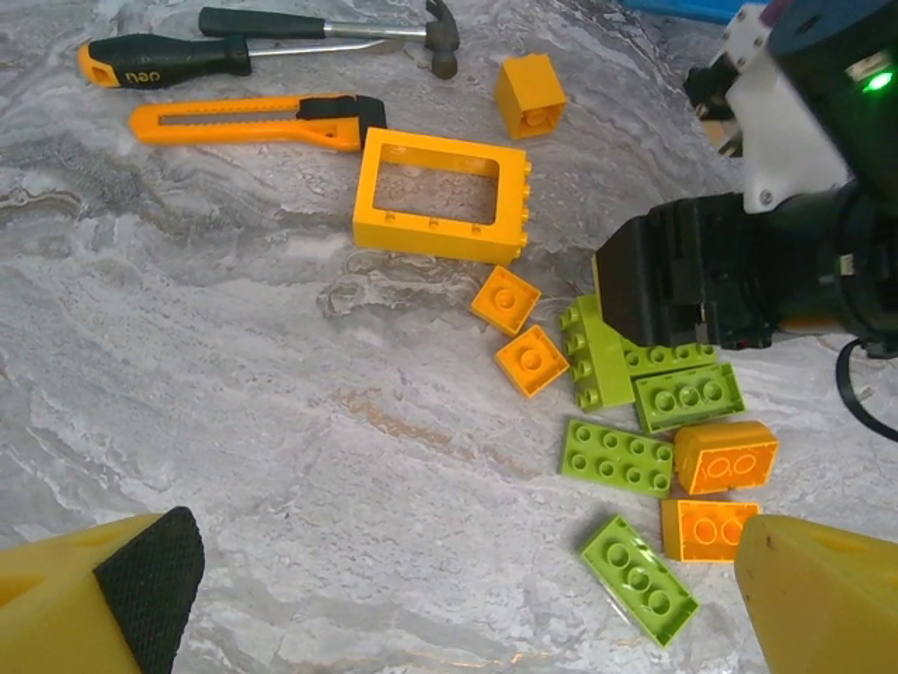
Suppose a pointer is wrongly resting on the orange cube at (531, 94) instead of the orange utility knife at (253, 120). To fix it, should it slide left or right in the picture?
Left.
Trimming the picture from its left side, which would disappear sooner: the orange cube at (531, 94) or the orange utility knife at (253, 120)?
The orange utility knife.
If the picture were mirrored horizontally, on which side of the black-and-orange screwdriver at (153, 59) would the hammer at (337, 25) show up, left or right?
Left.
